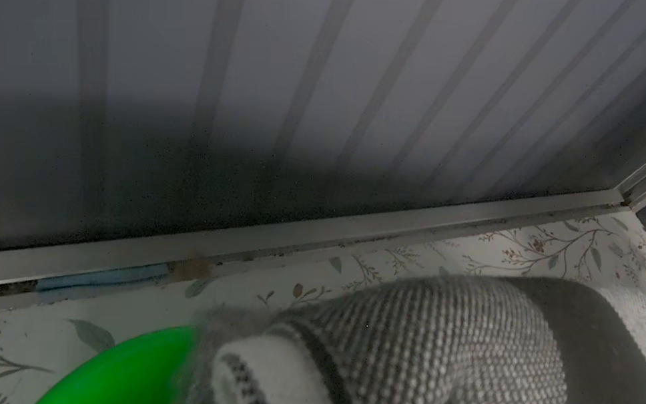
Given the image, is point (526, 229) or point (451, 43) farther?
point (526, 229)

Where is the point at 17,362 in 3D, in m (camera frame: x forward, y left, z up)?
(0.285, 0.162, -0.080)

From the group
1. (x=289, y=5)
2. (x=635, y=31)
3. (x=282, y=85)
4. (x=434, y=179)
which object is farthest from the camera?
(x=434, y=179)

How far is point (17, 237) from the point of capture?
327 millimetres

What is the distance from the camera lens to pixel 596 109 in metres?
0.416

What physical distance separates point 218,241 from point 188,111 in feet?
0.414

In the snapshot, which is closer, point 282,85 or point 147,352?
point 147,352

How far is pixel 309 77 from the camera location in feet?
0.907

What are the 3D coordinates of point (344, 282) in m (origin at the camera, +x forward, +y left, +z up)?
(0.375, -0.021, -0.060)

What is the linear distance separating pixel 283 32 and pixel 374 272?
214 millimetres

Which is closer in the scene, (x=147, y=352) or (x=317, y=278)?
(x=147, y=352)

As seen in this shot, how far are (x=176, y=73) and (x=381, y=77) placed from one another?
0.409 ft

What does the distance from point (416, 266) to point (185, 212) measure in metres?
0.197

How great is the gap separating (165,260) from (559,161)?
421 millimetres

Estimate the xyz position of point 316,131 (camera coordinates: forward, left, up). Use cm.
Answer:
(32.3, 0.2, 4.8)

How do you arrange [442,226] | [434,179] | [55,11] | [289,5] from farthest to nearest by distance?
[442,226], [434,179], [289,5], [55,11]

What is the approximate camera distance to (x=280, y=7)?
229 millimetres

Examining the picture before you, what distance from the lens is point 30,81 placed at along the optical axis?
23.1 centimetres

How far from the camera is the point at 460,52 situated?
11.58 inches

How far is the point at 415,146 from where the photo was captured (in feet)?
1.240

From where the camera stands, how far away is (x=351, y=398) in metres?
0.073

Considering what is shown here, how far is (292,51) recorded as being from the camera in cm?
25.6

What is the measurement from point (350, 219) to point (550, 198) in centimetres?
30.6
